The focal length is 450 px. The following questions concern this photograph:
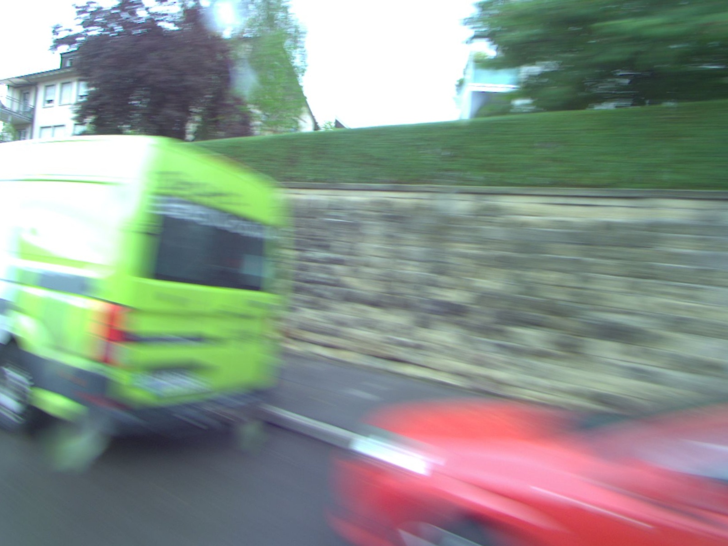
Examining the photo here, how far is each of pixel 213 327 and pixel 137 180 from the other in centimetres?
129

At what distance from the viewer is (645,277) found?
5919mm

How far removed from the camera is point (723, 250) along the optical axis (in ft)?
18.5

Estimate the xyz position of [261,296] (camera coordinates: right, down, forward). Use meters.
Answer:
(-1.00, 0.22, 4.34)

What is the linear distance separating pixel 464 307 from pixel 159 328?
470 centimetres

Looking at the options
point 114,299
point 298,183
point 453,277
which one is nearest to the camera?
point 114,299

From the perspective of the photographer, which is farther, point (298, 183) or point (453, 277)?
point (298, 183)

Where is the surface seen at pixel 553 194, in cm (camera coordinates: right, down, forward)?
(272, -108, 664)

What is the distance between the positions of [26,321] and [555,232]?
20.6 feet

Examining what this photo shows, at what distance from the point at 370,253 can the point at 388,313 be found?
109cm

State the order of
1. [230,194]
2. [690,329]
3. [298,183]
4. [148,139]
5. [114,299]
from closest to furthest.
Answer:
1. [114,299]
2. [148,139]
3. [230,194]
4. [690,329]
5. [298,183]

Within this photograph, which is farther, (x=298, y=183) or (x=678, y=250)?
(x=298, y=183)

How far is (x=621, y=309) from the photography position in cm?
598

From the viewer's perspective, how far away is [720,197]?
5746mm

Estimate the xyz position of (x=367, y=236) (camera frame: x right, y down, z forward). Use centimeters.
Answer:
(5, -61, 790)

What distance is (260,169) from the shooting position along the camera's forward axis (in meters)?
9.72

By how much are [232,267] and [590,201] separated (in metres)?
5.05

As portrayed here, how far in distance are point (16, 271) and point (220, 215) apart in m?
1.78

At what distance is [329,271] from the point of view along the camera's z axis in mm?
8100

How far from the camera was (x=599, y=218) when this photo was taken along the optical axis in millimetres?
6345

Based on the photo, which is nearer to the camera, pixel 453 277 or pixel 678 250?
pixel 678 250

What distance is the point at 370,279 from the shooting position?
7.73m

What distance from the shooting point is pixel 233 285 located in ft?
13.0
